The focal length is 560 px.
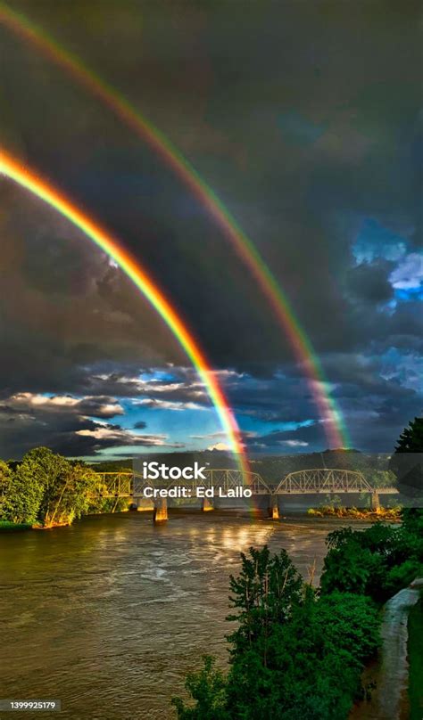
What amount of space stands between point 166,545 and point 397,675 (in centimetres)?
6706

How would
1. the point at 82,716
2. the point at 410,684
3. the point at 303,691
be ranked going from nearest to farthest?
the point at 303,691, the point at 410,684, the point at 82,716

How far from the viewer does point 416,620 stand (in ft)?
57.1

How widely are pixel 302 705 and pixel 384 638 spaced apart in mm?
8482

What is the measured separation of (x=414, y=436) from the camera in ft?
114

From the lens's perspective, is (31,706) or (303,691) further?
(31,706)

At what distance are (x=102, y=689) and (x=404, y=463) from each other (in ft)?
109

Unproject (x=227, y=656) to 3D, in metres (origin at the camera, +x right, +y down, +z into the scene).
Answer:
(0.65, 12.28, 23.03)

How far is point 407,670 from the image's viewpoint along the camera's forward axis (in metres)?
13.1

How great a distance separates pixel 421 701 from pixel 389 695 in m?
0.81

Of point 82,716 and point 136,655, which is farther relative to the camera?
point 136,655

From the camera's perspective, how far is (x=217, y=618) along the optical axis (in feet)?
101

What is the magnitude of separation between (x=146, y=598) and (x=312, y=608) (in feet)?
94.9

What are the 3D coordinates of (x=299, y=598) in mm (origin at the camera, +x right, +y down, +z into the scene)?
(2046, 5556, 12953)

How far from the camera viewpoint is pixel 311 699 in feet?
27.4

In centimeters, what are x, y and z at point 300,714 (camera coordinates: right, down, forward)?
(131, 523, 820)

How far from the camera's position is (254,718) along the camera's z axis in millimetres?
8648

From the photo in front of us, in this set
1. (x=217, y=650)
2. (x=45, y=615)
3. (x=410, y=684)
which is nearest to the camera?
(x=410, y=684)

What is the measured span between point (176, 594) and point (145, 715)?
23144 mm

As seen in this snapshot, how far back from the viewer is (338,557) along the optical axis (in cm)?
1962

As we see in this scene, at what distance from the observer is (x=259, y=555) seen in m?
12.7

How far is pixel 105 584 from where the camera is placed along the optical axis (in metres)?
44.7

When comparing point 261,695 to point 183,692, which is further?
point 183,692
